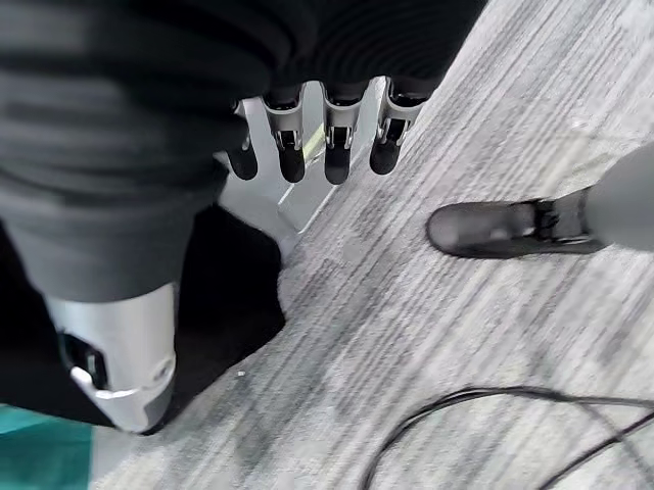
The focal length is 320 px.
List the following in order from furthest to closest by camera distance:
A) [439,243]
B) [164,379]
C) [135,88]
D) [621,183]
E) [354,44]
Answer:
[439,243]
[621,183]
[164,379]
[354,44]
[135,88]

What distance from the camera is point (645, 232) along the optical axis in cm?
20.7

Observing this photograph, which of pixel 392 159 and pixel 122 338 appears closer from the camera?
pixel 122 338

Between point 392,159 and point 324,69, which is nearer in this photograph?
point 324,69

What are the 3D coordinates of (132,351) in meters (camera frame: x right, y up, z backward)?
(-0.045, -0.023, -0.082)

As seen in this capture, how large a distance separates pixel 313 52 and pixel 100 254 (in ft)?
0.194

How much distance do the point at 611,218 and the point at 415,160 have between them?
0.223m

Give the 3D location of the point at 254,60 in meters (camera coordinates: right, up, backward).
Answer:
(-0.010, 0.035, -0.057)

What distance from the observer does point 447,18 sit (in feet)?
0.232

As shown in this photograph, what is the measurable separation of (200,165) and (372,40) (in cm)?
4.5

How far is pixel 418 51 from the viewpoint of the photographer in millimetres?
75

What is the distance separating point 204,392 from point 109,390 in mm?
359

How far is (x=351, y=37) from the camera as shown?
67 mm

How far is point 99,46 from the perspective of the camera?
0.041 metres

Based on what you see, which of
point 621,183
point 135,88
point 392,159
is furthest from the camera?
point 621,183

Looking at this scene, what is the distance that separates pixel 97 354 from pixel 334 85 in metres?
0.124

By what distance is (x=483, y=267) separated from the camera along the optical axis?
1.232 feet

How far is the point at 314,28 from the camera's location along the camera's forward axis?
0.205ft

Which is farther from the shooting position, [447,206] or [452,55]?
[447,206]

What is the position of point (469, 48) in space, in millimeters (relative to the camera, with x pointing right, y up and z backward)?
(213, 280, -434)

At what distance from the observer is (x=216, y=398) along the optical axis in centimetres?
40.2

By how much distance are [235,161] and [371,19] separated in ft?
0.389

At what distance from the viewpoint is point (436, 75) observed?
0.286 ft
